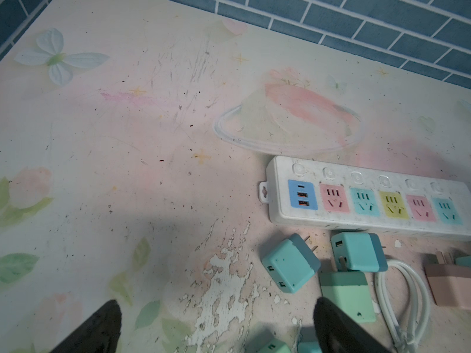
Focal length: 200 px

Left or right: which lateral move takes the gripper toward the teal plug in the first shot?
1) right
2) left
1
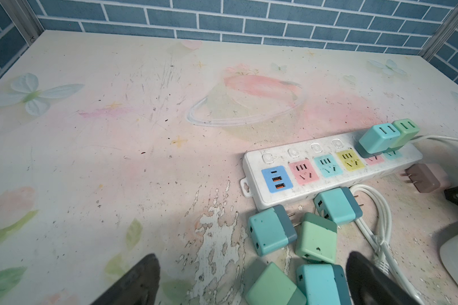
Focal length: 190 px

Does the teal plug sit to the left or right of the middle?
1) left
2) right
2
